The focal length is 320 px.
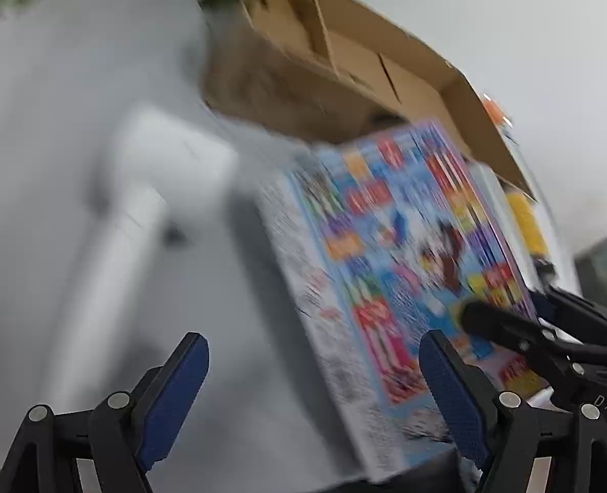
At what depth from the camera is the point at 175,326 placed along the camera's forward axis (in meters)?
0.18

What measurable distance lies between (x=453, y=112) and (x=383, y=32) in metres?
0.23

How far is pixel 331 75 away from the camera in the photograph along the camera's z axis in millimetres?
247

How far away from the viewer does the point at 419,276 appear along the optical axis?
0.20 meters

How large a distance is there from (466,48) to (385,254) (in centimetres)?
80.0

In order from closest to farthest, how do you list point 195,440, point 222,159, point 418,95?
1. point 195,440
2. point 222,159
3. point 418,95

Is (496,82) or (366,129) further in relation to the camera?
(496,82)

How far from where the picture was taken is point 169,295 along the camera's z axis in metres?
0.18

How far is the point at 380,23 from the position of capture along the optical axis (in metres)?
0.47

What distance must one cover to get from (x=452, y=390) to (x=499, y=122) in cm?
87.5

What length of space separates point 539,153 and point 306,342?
1.30 meters

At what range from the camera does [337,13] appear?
45.5 cm

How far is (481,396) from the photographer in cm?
6.5

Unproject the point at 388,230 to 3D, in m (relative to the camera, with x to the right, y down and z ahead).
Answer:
(0.058, -0.011, 0.211)

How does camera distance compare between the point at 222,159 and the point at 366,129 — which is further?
the point at 366,129

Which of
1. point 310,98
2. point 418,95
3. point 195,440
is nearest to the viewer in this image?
point 195,440

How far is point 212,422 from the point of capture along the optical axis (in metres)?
0.17

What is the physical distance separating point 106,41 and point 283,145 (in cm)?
23.0

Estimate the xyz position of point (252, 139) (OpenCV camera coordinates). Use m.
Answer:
(-0.047, -0.096, 0.273)

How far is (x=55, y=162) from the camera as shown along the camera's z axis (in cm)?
17.3

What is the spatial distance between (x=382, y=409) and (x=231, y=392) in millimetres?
97

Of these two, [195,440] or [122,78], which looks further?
[122,78]

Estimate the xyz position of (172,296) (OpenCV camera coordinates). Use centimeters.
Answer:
(-8.2, 3.1, 18.4)
